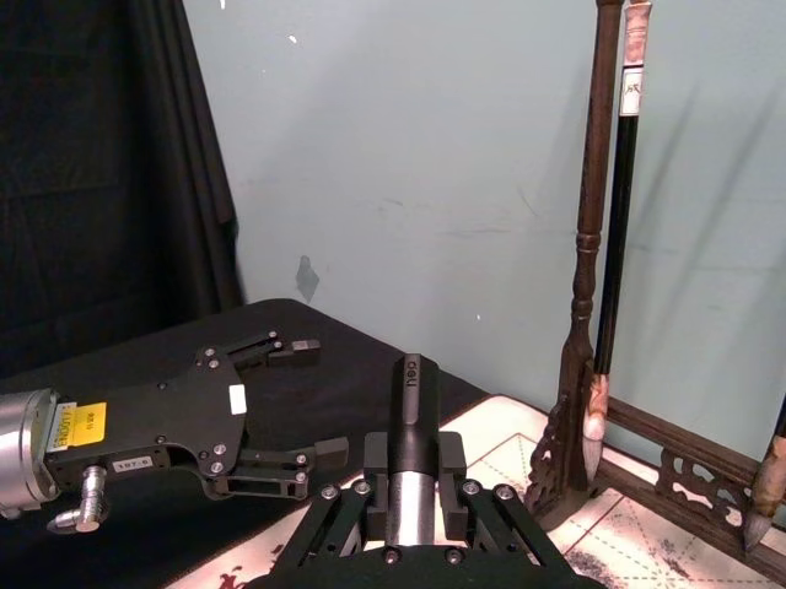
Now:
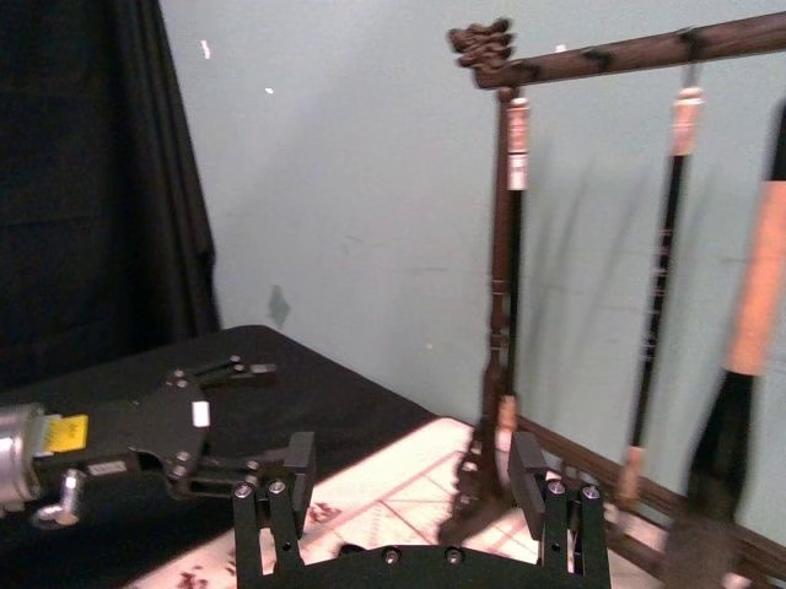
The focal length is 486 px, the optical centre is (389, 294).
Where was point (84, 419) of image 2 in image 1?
[102, 407]
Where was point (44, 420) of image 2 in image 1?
[58, 409]
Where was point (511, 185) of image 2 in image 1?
[624, 110]
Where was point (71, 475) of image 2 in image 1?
[92, 474]
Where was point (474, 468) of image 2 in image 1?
[550, 456]
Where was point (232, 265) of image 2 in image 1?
[256, 236]
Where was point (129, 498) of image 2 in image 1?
[159, 488]
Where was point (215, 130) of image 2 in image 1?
[234, 89]
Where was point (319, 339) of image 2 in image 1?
[353, 312]
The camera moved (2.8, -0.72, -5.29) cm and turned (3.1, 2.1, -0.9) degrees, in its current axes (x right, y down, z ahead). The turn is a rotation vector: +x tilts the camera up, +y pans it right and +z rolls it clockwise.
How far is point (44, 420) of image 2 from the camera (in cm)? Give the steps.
Same point in image 1: (58, 409)
Lens distortion: small
Without the rotation = (58, 409) rotated by (-3.1, -2.1, 0.9) degrees = (24, 435)
Disparity in x = 24 - 44 = -20 px
Pixels from centre = 24 - 389 = -365 px
Depth = (focal length * move right - pixels from centre * move ahead) / disparity = (486 * 2.8 - (-365) * (-5.29)) / (-20) = (1360.8 - 1930.85) / (-20) = -570.05 / (-20) = 28.5 cm
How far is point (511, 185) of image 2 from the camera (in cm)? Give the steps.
Same point in image 1: (624, 110)
Lens distortion: small
Without the rotation = (624, 110) rotated by (-3.1, -2.1, 0.9) degrees = (601, 146)
Disparity in x = 601 - 511 = 90 px
Pixels from centre = 601 - 389 = 212 px
Depth = (focal length * move right - pixels from centre * move ahead) / disparity = (486 * 2.8 - 212 * (-5.29)) / 90 = (1360.8 - (-1121.48)) / 90 = 2482.28 / 90 = 27.6 cm
